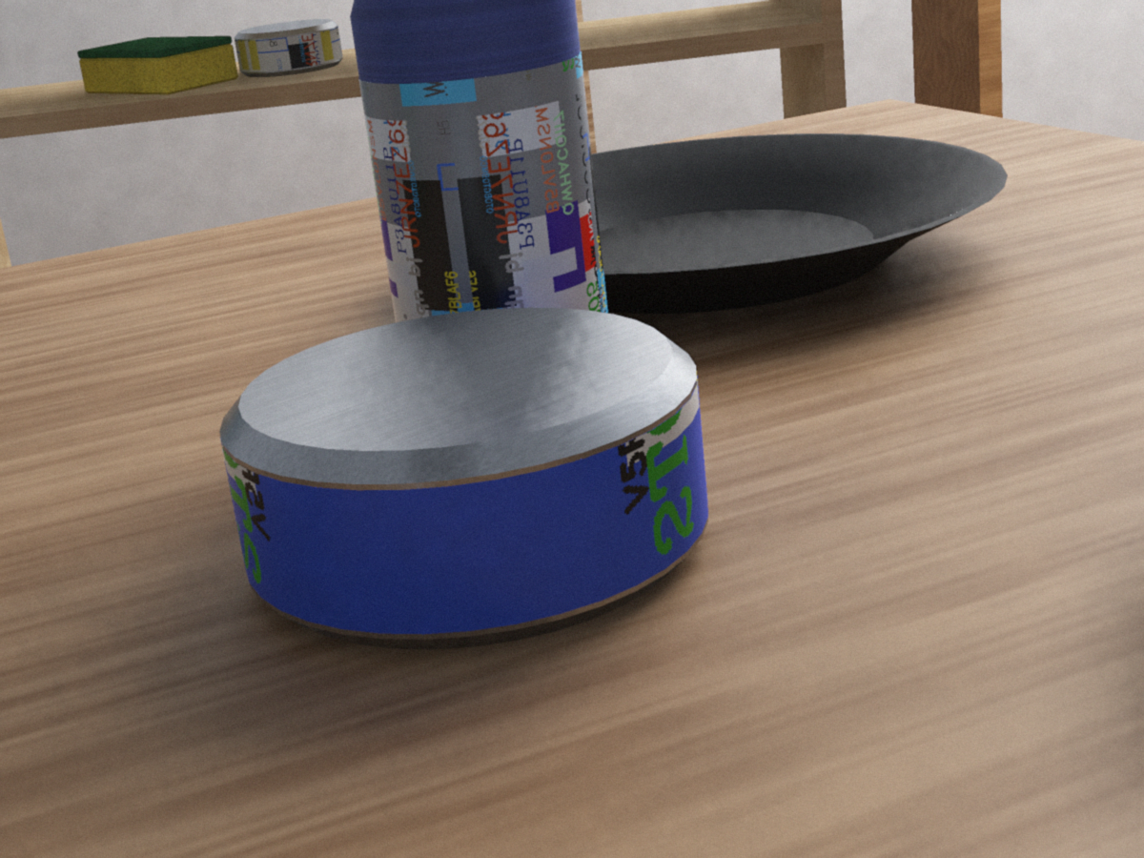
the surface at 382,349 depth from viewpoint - 30.5cm.
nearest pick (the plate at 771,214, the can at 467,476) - The can.
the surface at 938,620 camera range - 25.5cm.
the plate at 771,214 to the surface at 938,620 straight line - 27.2cm.
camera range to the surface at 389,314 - 46.1cm.
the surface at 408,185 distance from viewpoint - 33.8cm.
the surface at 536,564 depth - 25.6cm.
